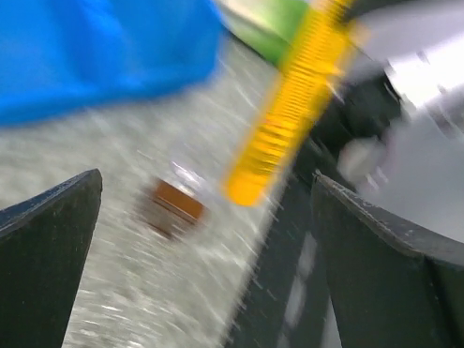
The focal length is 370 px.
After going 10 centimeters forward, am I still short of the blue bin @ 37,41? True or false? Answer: True
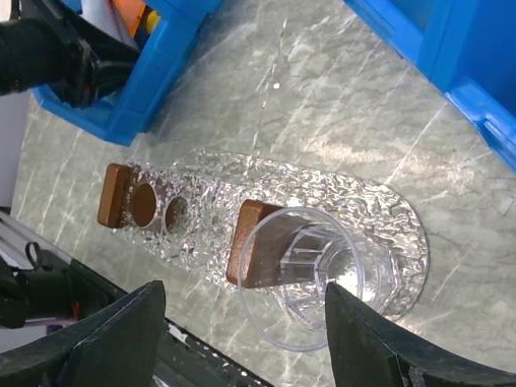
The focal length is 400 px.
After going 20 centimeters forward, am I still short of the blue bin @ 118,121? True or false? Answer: True
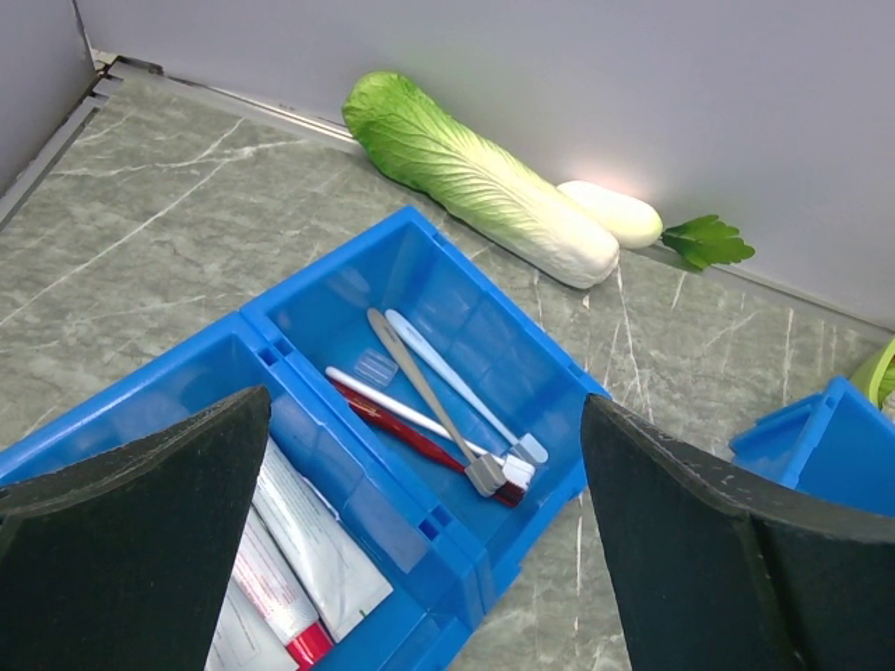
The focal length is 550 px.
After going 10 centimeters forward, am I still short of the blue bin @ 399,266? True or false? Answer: True
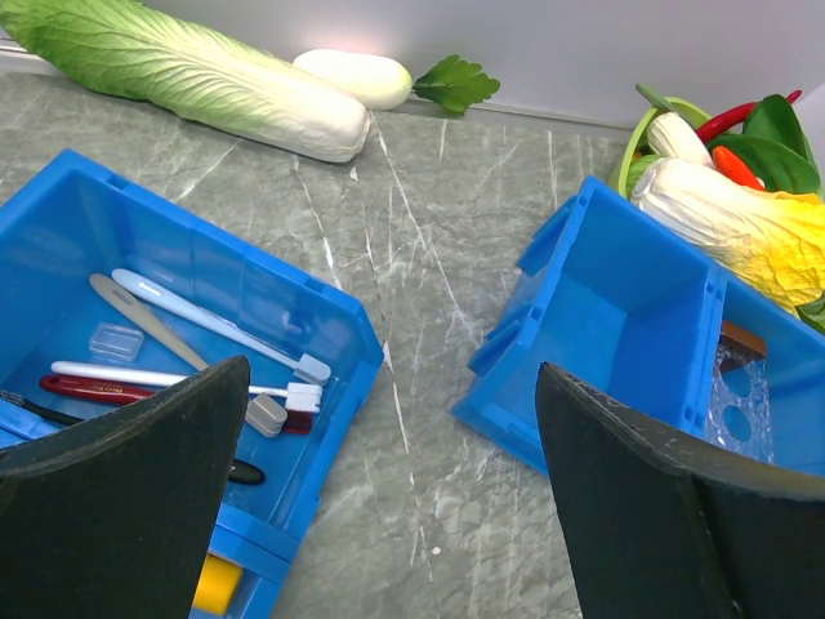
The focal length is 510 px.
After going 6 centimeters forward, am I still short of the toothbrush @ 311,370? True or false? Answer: True
